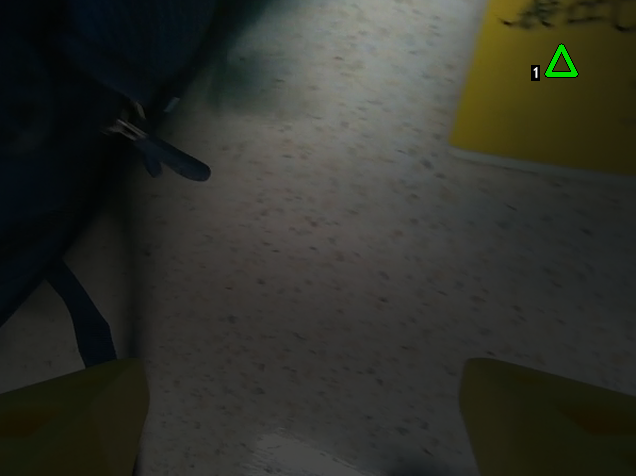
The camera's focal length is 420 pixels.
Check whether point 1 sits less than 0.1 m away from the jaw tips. no
